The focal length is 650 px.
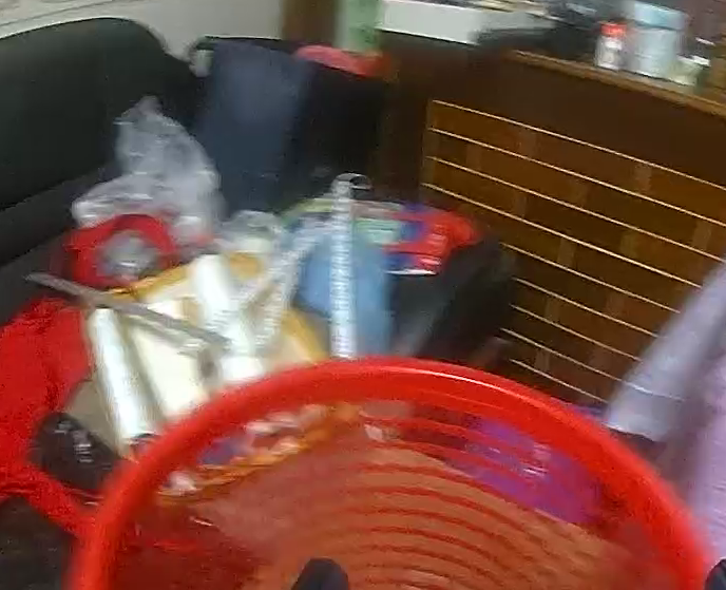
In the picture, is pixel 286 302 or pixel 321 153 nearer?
pixel 286 302

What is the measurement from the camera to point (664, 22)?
0.835 meters

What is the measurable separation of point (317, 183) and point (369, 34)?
410 millimetres

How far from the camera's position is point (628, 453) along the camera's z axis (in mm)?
227

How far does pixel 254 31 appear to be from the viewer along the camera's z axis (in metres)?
1.456

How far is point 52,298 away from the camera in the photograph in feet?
2.773

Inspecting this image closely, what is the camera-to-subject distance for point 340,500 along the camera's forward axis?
262 millimetres

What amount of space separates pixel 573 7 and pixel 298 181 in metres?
0.530

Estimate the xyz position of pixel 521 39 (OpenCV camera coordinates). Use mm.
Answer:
(223, -403, 936)

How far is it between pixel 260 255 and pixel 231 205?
0.165 metres

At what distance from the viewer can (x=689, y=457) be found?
301 mm

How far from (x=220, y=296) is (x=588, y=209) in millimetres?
555

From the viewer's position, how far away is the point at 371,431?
0.882 feet

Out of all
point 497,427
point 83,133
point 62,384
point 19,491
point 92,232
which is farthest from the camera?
point 83,133

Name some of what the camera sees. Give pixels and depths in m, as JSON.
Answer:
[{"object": "red basket", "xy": [619, 456], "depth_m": 0.225}]

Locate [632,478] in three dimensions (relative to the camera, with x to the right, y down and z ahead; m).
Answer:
(0.098, 0.067, 0.217)

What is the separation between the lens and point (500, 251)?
102.4cm

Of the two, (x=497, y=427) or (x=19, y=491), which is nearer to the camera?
(x=497, y=427)
